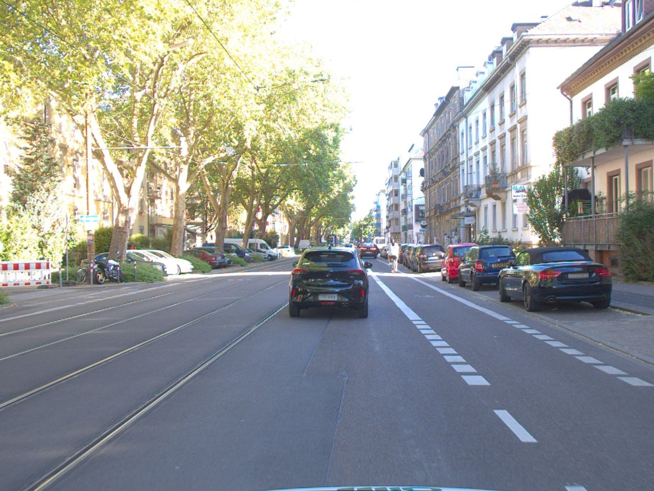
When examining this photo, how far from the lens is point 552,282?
14249mm

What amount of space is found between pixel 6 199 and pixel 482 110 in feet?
111

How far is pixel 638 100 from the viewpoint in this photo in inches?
823

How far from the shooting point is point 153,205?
74.8 metres

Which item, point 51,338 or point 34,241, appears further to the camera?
point 34,241

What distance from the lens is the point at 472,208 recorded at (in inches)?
2166

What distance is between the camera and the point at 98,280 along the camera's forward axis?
28.9 meters

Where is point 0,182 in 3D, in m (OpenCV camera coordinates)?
(-20.43, -3.77, 42.24)

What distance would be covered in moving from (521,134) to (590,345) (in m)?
30.3

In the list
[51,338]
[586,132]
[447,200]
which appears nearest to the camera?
[51,338]

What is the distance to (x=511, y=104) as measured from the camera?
4142 cm

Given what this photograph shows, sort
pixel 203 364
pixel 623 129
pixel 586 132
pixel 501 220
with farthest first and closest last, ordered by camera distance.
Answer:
pixel 501 220 → pixel 586 132 → pixel 623 129 → pixel 203 364

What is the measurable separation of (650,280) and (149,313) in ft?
47.2

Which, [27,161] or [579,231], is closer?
[579,231]

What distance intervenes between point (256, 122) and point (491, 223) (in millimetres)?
18238

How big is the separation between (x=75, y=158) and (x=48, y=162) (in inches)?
525

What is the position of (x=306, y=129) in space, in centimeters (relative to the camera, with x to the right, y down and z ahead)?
(-151, -817, 4887)

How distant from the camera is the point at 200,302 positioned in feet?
62.2

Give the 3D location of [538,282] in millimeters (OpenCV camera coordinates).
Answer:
(4666, 785, 14402)

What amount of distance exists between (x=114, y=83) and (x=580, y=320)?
50.1 ft

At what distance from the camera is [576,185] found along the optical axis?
28.9 m

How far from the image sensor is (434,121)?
2980 inches

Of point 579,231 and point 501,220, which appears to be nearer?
point 579,231
